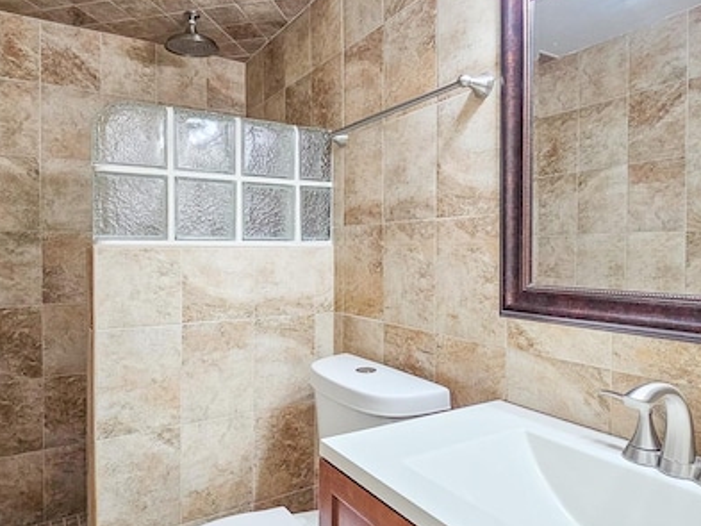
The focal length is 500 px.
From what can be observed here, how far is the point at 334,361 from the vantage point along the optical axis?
1.50 meters

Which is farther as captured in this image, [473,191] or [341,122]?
[341,122]

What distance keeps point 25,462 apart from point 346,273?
161 centimetres

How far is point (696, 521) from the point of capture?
0.69 metres

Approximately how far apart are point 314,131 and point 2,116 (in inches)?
51.4

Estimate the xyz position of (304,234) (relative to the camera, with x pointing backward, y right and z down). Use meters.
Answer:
(-1.71, -0.16, -0.09)

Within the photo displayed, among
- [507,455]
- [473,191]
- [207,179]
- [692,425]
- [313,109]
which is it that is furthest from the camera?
[313,109]

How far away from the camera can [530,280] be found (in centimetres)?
109

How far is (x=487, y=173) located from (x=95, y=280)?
3.48ft

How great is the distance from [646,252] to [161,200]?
4.00 ft

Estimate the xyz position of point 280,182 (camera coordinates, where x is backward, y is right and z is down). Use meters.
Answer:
(-1.67, -0.23, -0.26)

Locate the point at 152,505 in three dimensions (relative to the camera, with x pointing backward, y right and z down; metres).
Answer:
(-1.43, -0.58, 0.72)

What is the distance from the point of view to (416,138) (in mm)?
1399

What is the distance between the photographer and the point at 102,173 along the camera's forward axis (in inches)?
55.0

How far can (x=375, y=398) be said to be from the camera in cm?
121

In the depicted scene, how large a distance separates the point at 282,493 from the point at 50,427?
1.13m

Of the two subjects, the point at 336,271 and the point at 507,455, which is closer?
the point at 507,455

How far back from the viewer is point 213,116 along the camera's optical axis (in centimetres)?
156

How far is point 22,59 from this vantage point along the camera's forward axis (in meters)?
2.05

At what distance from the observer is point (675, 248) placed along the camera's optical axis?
87cm

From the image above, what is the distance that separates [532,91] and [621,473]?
2.48 feet

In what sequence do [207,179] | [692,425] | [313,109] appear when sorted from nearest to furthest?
[692,425] < [207,179] < [313,109]

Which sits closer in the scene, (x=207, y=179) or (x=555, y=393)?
(x=555, y=393)
